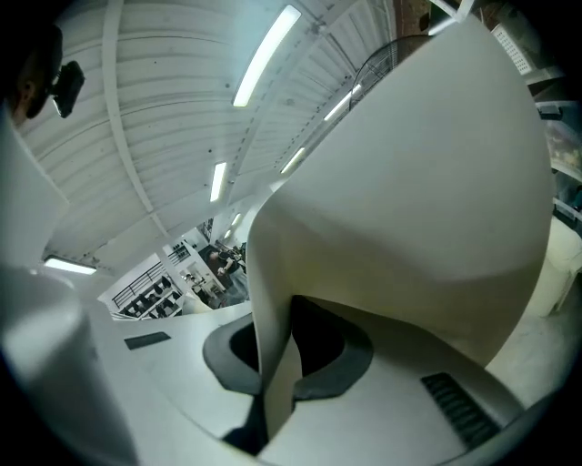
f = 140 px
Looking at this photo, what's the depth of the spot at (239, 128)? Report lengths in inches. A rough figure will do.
83 in

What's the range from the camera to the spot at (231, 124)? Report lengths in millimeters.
1886 mm

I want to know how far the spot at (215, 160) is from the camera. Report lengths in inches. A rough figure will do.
97 in

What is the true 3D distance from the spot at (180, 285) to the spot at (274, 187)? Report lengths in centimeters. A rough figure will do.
417 cm

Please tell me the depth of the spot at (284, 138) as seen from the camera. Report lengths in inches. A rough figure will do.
136 in

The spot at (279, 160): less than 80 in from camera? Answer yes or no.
no

